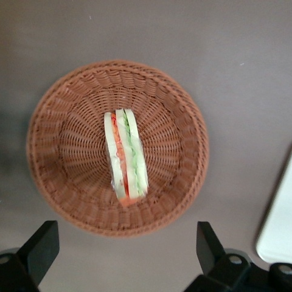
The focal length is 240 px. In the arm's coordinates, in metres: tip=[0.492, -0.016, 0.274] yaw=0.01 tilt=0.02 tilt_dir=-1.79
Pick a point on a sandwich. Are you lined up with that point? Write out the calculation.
Sandwich: at (125, 156)
Going straight down, the gripper lands at: (138, 162)
Gap right in the image ~ -0.018 m
Gap up in the image ~ 0.009 m
Image right, in the arm's axes = (cos(yaw), sin(yaw)) = (cos(0.01), sin(0.01)) = (1.000, 0.010)
Image up, in the arm's axes = (-sin(yaw), cos(yaw)) = (-0.010, 1.000)
Move = gap right * image right + gap up * image up = -0.018 * (1.000, 0.010) + 0.009 * (-0.010, 1.000) = (-0.018, 0.009) m
Goal = tip + move = (0.492, -0.016) + (-0.018, 0.009) = (0.474, -0.007) m
Distance to move = sqrt((-0.018)**2 + 0.009**2) = 0.02012 m
Lined up (within 0.02 m)? 0.02012 >= 0.02, so no
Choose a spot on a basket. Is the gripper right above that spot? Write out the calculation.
Basket: at (72, 158)
Going straight down, the gripper lands at: (138, 162)
Gap right in the image ~ -0.121 m
Gap up in the image ~ -0.012 m
Image right, in the arm's axes = (cos(yaw), sin(yaw)) = (cos(0.01), sin(0.01)) = (1.000, 0.010)
Image up, in the arm's axes = (-sin(yaw), cos(yaw)) = (-0.010, 1.000)
Move = gap right * image right + gap up * image up = -0.121 * (1.000, 0.010) + (-0.012) * (-0.010, 1.000) = (-0.121, -0.013) m
Goal = tip + move = (0.492, -0.016) + (-0.121, -0.013) = (0.371, -0.029) m
Distance to move = sqrt((-0.121)**2 + (-0.013)**2) = 0.122 m
Lined up (within 0.02 m)? 0.122 >= 0.02, so no
